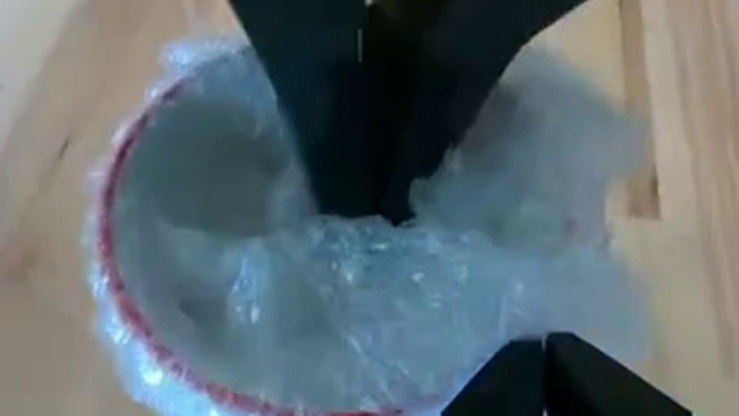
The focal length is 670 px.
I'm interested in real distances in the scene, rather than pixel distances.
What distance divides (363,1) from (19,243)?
19.2cm

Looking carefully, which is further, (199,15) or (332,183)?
(199,15)

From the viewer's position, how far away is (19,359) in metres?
0.236

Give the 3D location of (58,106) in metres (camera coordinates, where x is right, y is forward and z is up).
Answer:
(-0.119, 0.286, 0.039)

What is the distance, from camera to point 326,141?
13.1 cm

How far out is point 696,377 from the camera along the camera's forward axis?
23.6 centimetres

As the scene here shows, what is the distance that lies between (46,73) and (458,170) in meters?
0.214

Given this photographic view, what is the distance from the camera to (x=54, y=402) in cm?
22.9

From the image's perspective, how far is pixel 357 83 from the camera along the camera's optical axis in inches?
4.83

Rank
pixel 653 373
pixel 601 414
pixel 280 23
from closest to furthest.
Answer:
pixel 601 414 → pixel 280 23 → pixel 653 373

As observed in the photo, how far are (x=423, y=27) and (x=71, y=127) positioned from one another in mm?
199

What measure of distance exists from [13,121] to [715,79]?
0.307 m

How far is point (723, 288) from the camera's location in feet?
0.838

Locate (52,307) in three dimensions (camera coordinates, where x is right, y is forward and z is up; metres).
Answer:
(-0.105, 0.245, -0.034)

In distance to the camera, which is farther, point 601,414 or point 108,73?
point 108,73

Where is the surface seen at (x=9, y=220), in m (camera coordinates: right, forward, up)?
(-0.126, 0.261, -0.005)

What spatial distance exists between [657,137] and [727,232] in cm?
5.4

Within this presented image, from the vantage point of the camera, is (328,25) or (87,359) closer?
(328,25)

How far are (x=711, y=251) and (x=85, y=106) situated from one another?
0.261m

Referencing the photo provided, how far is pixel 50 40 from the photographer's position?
0.303m

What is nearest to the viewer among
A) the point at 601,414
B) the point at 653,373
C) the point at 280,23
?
the point at 601,414

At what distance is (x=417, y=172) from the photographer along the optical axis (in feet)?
0.462

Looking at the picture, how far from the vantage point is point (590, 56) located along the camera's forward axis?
0.315m
